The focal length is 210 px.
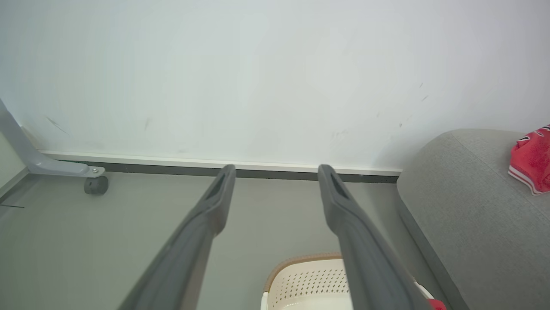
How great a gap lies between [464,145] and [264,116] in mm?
488

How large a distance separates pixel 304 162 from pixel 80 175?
657 millimetres

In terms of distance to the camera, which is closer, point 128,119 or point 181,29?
point 181,29

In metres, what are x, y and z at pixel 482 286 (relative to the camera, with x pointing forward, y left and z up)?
(0.366, -0.393, -0.233)

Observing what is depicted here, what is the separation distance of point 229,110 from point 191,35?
19.1 centimetres

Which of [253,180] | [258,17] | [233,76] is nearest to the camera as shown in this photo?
[258,17]

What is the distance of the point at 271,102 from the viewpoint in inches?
21.96

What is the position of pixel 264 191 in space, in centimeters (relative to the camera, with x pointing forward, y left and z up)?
(69.0, 3.6, -9.1)

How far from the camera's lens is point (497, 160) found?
403mm

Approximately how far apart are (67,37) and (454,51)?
0.92 metres

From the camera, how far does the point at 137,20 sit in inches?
16.51

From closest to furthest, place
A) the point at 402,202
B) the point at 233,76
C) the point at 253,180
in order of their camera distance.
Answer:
the point at 233,76
the point at 402,202
the point at 253,180

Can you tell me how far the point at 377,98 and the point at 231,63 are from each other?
0.40 meters

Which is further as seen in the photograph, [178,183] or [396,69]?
[178,183]

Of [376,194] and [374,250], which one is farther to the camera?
[376,194]

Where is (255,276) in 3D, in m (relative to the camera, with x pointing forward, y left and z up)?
(0.496, 0.048, -0.273)

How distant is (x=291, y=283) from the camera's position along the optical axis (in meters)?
0.42

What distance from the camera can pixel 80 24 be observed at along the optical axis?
0.41m

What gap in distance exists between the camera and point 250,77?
1.683ft

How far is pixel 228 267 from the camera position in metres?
0.50

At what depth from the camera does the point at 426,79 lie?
1.796 feet

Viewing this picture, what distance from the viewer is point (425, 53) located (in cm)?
50.4
